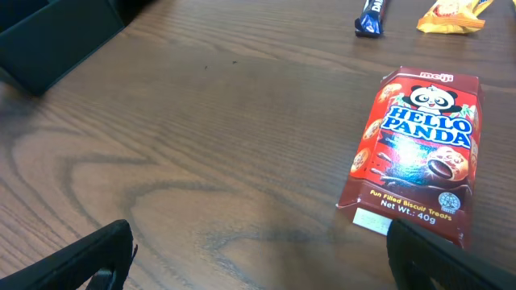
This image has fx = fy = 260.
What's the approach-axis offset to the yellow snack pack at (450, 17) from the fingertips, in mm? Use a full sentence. The axial distance from the jaws to the yellow snack pack at (450, 17) is 253mm.
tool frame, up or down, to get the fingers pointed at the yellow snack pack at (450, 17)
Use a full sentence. For pointing at the yellow snack pack at (450, 17), the required vertical shift in the gripper's frame is up.
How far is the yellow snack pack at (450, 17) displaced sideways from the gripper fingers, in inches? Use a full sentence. The left/right gap between the gripper fingers and the yellow snack pack at (450, 17) measures 8.5in right.
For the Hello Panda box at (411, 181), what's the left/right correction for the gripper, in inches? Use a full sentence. The sideways correction needed to align the end effector with the Hello Panda box at (411, 181) is 3.9in right.
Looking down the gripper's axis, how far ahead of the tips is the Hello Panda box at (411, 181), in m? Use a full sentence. For the fingertips to be even with the Hello Panda box at (411, 181), the arm must advance 0.070m.
